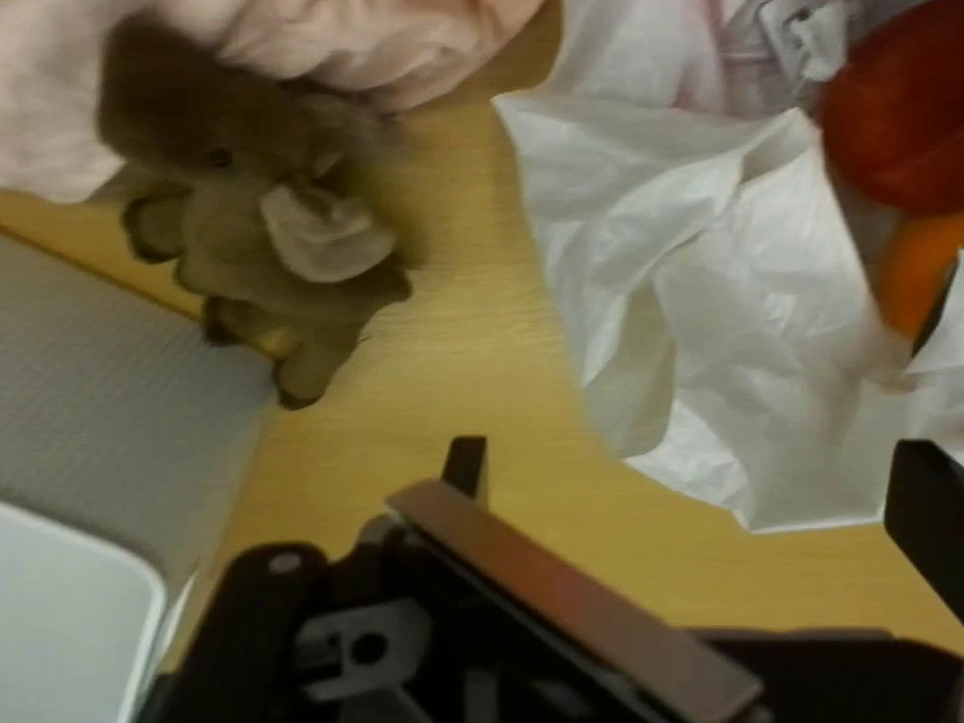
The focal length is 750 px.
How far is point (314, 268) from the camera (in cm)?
32.5
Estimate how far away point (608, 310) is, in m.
0.311
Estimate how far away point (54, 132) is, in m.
0.294
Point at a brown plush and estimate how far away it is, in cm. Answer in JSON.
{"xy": [240, 142], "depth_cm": 27.6}
